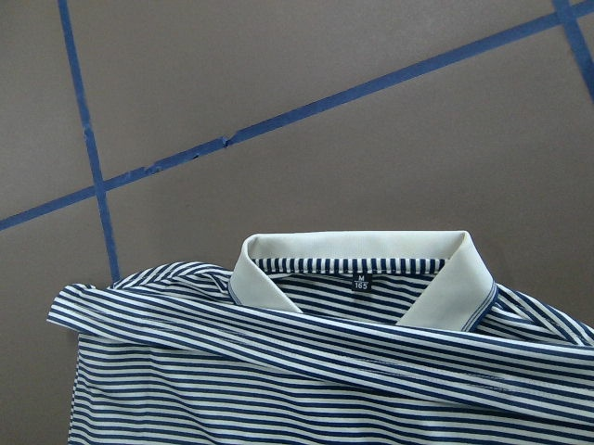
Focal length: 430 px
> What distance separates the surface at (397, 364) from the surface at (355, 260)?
About 7.3cm apart.
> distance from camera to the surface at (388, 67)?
Approximately 32.9cm.
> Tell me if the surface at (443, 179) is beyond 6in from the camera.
yes
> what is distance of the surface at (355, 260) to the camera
I'd say 29.8cm.
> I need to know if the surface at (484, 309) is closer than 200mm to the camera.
no
